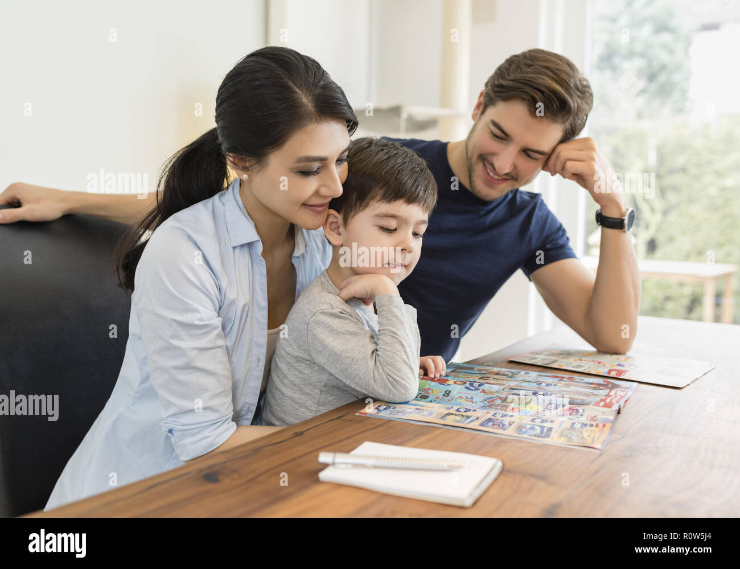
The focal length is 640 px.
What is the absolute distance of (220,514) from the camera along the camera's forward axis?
1.93ft

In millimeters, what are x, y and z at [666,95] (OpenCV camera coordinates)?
(1196, -764, 2602)

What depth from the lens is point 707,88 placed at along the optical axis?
253 cm

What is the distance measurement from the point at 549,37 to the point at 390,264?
6.54ft

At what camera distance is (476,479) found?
2.18ft

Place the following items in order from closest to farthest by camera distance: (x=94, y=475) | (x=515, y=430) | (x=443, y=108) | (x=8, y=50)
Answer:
(x=515, y=430) < (x=94, y=475) < (x=8, y=50) < (x=443, y=108)

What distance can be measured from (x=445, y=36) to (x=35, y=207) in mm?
1791

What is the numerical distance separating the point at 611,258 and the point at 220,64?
1441 millimetres

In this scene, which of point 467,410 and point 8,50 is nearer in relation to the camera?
point 467,410

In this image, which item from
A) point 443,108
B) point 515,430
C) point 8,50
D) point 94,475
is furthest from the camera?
point 443,108

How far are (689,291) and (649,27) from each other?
1098 mm

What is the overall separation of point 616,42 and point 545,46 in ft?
1.02

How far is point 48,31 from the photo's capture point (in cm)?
166

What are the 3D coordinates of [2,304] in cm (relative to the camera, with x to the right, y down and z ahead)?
(-60, 3, 105)

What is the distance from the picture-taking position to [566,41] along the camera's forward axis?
2.74m

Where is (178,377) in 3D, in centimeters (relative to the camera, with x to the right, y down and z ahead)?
(-28, 14, 94)

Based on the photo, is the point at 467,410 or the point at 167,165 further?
the point at 167,165

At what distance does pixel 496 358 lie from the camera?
1.35 metres

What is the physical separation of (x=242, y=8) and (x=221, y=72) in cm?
25

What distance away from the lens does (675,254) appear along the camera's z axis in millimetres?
2717

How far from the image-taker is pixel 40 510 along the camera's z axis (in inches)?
43.5

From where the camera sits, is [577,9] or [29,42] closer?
[29,42]

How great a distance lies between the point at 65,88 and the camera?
171cm
